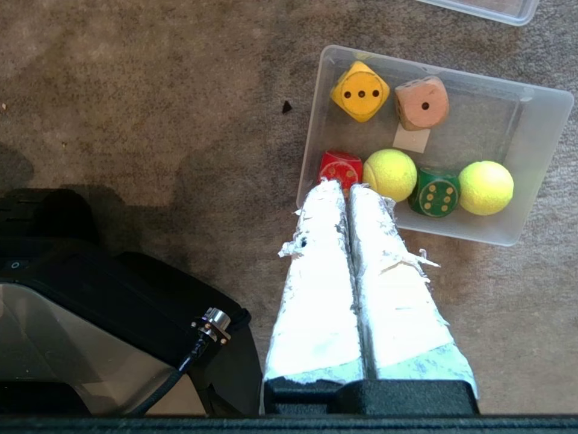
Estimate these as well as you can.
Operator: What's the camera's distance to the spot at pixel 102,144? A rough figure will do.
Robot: About 0.52 m.
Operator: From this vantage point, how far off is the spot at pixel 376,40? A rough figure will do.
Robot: That's 0.45 m.
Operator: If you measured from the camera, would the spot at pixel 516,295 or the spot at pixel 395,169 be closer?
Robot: The closer one is the spot at pixel 395,169.
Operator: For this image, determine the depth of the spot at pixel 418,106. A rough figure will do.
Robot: I'd estimate 0.42 m.
